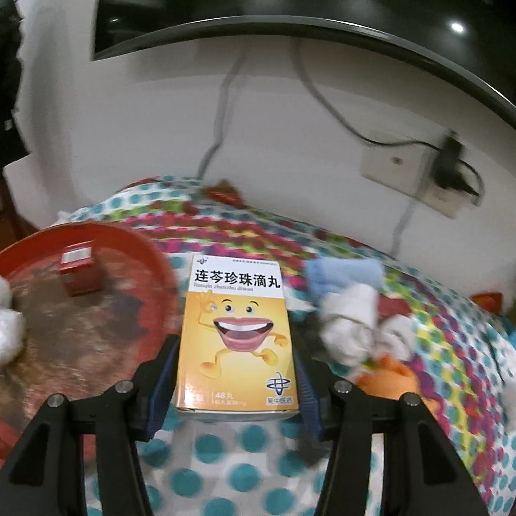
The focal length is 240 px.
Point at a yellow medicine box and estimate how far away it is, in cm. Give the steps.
Location: (235, 337)
Edge pixels: (181, 335), (291, 342)
Size in the image = √((291 - 181)² + (342 - 335)²) = 110 px
Real size ≈ 5.2 cm
Distance from the camera = focal length × real size / size in the image = 240 × 5.2 / 110 = 11.3 cm
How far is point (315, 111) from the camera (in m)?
0.290
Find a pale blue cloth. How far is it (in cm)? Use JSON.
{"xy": [344, 276], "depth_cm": 26.3}
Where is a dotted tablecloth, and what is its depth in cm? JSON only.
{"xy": [221, 449], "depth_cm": 15.3}
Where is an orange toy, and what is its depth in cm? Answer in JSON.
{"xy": [390, 379], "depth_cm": 15.4}
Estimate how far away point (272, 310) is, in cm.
12.1
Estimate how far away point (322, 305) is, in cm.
25.1
